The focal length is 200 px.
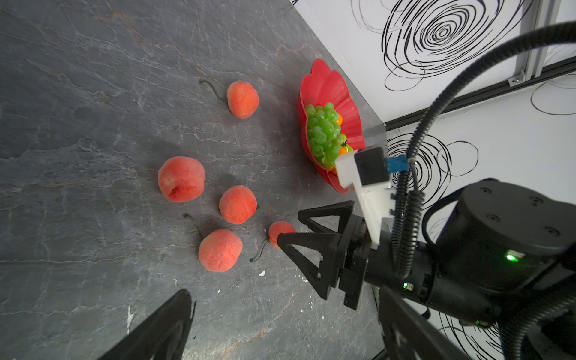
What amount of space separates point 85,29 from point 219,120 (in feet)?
0.440

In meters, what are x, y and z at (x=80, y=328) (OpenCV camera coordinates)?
(-0.152, 0.101, 0.149)

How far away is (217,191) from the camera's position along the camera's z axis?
0.247m

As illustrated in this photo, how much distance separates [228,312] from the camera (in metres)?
0.234

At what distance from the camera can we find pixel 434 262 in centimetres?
18.3

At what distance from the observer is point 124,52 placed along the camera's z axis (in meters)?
0.197

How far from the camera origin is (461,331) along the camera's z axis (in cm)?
61.4

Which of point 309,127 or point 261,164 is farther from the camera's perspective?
point 309,127

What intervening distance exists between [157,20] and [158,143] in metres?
0.133

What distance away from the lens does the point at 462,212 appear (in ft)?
0.477

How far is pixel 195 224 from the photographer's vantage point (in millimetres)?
219

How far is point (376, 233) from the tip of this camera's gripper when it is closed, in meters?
0.128

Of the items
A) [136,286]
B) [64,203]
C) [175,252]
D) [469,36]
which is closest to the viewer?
[64,203]

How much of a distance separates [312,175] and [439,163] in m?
0.630

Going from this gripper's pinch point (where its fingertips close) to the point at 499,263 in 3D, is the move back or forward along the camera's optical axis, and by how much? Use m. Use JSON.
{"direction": "forward", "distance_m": 0.037}

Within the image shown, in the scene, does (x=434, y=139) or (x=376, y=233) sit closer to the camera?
(x=376, y=233)

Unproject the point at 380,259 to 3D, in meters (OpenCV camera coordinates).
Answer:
(0.092, 0.070, 0.195)

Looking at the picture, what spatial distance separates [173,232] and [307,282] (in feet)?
0.763

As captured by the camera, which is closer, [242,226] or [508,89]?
[242,226]

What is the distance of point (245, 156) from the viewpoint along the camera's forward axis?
11.29 inches

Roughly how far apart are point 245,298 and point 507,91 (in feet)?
3.168

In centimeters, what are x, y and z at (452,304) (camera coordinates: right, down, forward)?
(14.5, 9.9, 17.5)

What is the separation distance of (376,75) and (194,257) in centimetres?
72.9

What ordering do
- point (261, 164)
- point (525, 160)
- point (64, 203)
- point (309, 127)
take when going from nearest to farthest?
point (64, 203) → point (261, 164) → point (309, 127) → point (525, 160)

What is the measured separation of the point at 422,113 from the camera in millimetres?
805

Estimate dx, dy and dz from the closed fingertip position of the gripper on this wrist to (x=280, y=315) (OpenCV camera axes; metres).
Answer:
(-0.007, 0.126, 0.194)

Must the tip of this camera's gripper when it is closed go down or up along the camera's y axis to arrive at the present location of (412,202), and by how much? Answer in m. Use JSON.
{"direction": "up", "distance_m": 0.037}
